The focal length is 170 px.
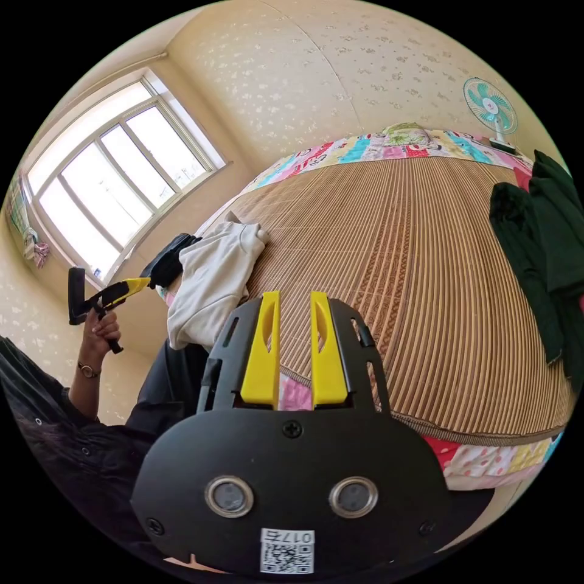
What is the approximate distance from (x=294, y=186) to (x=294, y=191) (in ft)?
0.263

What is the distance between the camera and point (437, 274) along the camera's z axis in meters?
0.196

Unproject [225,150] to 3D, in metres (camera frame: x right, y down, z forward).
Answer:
(-0.722, -1.627, 1.386)

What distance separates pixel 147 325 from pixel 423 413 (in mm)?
1895

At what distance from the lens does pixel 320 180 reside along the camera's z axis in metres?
0.579

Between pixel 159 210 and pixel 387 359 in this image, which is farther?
pixel 159 210

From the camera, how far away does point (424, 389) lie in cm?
13.6

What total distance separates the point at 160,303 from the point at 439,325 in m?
1.819

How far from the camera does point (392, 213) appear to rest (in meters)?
0.304

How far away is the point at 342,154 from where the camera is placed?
72.5 centimetres

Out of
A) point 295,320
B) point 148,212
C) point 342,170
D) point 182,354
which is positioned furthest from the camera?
point 148,212

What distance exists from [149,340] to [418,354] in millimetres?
1965

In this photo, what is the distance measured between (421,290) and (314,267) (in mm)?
189

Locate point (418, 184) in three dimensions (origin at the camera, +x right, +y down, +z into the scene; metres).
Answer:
(0.348, -0.309, 0.323)

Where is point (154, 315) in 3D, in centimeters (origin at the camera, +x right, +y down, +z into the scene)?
(-128.9, 17.0, 129.2)

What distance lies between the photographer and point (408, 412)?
0.431 feet

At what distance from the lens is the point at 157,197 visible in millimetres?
1218

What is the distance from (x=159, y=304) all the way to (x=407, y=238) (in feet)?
5.880

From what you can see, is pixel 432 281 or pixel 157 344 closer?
pixel 432 281

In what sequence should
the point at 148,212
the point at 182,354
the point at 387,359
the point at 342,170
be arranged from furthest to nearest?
1. the point at 148,212
2. the point at 342,170
3. the point at 182,354
4. the point at 387,359

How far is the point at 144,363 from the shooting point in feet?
3.942

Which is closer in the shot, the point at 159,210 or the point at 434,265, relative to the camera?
the point at 434,265

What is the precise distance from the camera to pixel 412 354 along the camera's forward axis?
16.4 cm
